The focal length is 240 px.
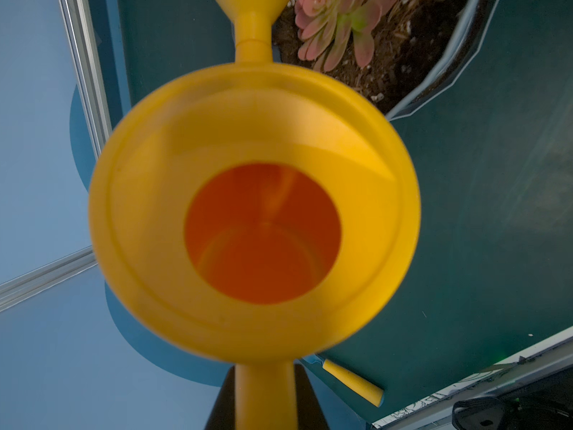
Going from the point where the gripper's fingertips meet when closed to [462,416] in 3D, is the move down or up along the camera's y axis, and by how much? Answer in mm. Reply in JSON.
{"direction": "down", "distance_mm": 191}

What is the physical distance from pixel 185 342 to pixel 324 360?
1.548ft

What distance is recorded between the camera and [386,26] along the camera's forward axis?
6.16 inches

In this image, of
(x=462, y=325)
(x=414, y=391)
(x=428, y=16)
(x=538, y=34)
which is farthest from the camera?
(x=414, y=391)

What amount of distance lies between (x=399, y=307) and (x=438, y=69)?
266 millimetres

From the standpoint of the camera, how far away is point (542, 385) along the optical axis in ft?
0.858

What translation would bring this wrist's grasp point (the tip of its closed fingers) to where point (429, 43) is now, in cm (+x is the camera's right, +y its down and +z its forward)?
(8.7, -14.8, 6.0)

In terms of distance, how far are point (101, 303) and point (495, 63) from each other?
0.708m

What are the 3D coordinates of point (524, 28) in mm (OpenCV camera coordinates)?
(165, -122, 192)

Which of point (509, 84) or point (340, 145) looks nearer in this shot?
point (340, 145)

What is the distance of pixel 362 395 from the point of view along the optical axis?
16.13 inches

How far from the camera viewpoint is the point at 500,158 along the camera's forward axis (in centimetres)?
22.1

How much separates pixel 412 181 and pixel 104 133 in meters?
0.551

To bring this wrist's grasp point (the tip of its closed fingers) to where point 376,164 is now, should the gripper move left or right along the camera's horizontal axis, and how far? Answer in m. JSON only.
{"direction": "right", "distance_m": 0.031}

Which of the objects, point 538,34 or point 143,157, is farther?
point 538,34

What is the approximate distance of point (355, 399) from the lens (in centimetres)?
44.6

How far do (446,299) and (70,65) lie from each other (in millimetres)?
639

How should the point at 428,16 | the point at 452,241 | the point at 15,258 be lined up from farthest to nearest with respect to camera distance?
the point at 15,258 > the point at 452,241 > the point at 428,16

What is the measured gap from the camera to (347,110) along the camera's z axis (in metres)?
0.073

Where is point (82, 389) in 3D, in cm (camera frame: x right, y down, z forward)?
(-37.2, 29.5, 39.0)

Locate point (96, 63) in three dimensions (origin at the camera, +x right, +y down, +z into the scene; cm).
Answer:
(-31.2, -23.0, 39.2)

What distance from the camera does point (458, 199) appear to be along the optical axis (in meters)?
0.247

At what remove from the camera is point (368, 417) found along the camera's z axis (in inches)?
17.48

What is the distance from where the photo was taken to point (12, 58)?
34.1 cm

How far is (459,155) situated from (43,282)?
75.4 centimetres

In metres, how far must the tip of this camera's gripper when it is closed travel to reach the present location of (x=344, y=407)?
0.512

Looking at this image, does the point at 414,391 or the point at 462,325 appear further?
the point at 414,391
